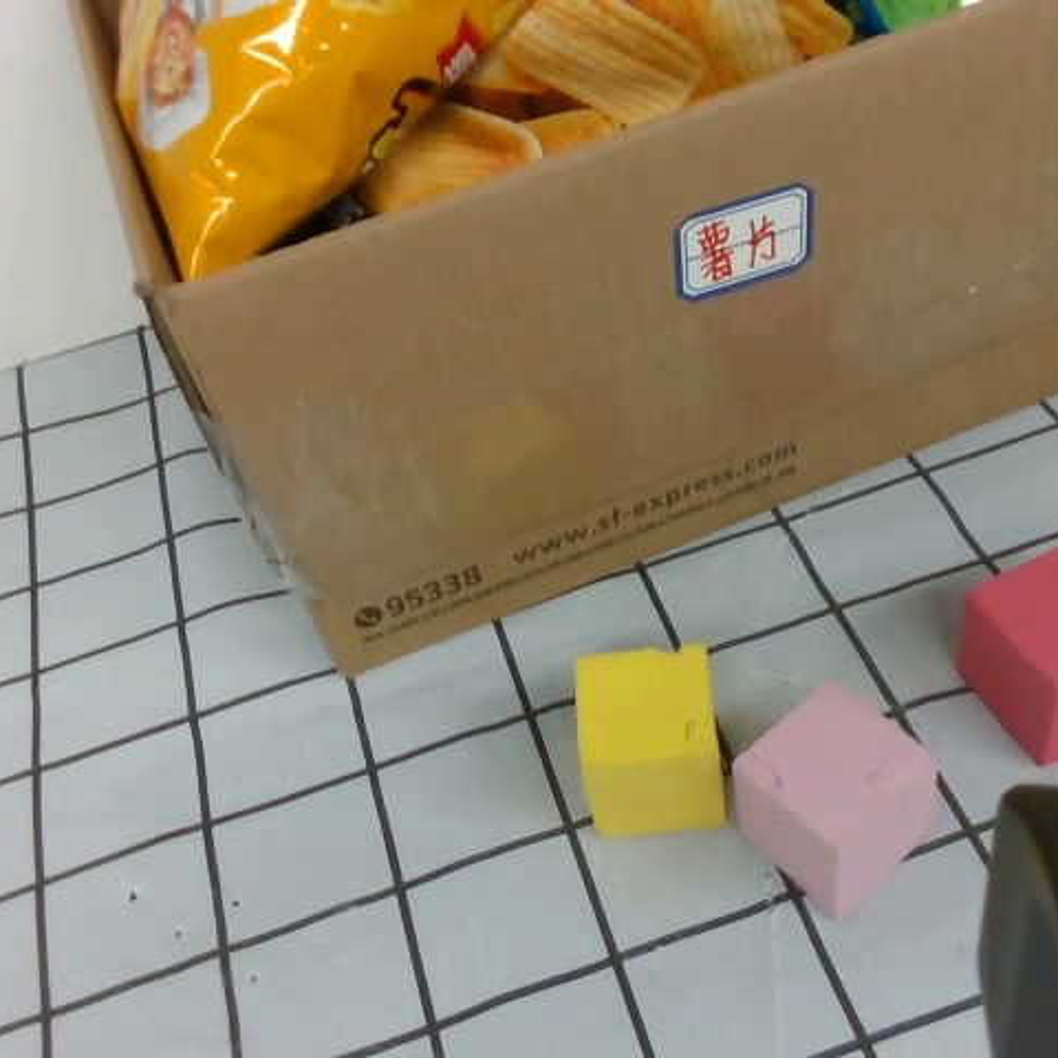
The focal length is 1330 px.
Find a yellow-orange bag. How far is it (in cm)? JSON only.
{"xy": [261, 104], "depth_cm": 32.8}
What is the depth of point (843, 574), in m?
0.417
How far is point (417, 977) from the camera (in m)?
0.347
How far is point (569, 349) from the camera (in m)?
0.349
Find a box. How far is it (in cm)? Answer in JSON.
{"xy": [481, 397], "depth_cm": 35.0}
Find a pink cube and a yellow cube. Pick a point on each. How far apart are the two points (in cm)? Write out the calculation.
Pink cube: pixel (834, 787), depth ≈ 32.5 cm
Yellow cube: pixel (649, 748), depth ≈ 34.1 cm
Offset across the image ≈ 4.5 cm
Depth offset = 34.1 − 32.5 = 1.6 cm
Straight-line distance = √(offset across the image² + depth offset²) = √(4.5² + 1.6²) = 4.8 cm
